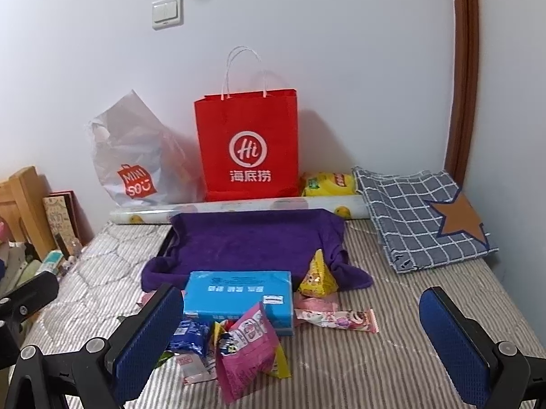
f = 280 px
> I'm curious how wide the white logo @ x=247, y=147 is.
Close to 8.6 cm.
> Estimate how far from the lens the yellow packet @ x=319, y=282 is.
The camera is 37.1 cm from the yellow packet @ x=319, y=282.
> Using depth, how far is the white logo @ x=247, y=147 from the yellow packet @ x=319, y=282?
approx 35.4 cm
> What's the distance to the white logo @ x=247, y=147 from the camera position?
59.5 cm, roughly.
